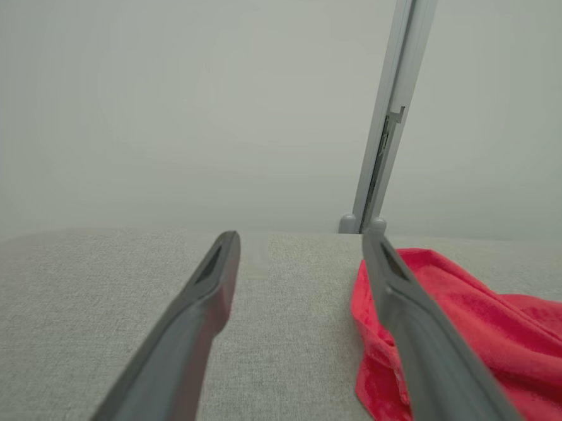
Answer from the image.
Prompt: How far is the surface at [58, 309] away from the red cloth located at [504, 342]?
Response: Roughly 34.1 cm in a straight line.

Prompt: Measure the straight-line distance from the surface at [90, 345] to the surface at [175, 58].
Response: Around 52.2 cm, point to point.

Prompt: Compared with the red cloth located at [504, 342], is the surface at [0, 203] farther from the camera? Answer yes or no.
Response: Yes.

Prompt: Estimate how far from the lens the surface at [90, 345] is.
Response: It's roughly 23.4 cm from the lens.

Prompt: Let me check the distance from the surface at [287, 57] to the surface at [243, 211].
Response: About 34.3 cm, straight-line.

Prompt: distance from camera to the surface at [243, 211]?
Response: Roughly 74.0 cm.

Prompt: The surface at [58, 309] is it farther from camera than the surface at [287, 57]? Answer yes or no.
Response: No.

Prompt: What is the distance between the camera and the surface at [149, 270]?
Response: I'd estimate 32.3 cm.

